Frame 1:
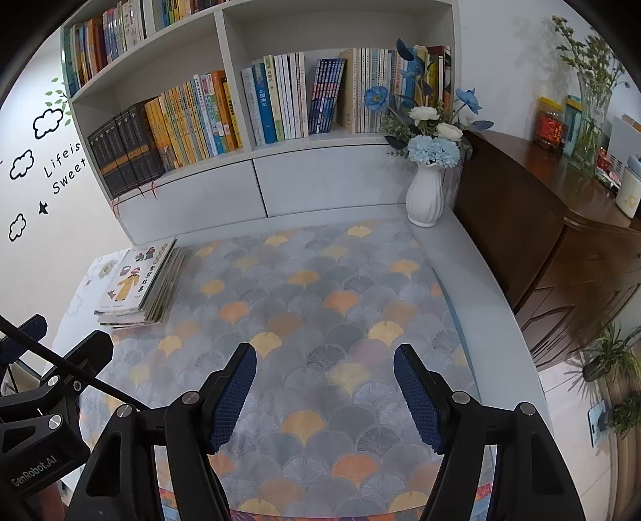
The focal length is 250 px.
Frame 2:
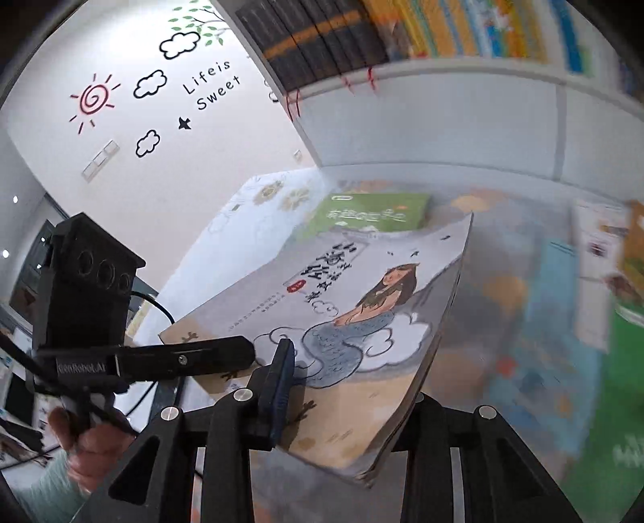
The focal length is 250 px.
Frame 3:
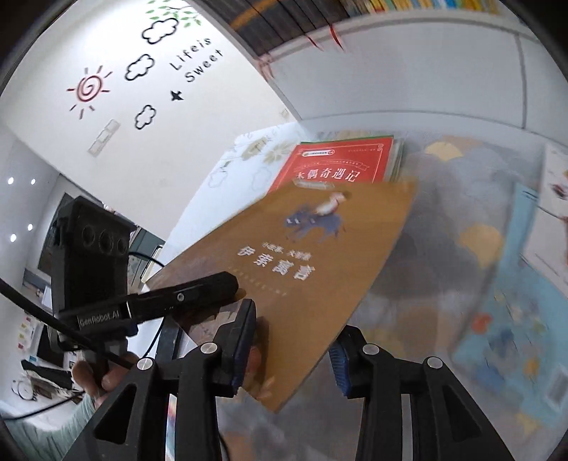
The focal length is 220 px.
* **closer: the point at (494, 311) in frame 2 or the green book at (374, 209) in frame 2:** the point at (494, 311) in frame 2
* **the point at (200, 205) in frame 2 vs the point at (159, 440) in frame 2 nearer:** the point at (159, 440) in frame 2
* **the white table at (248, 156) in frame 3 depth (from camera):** 495 mm
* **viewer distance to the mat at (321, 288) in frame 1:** 440 mm
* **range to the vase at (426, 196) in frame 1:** 480 mm
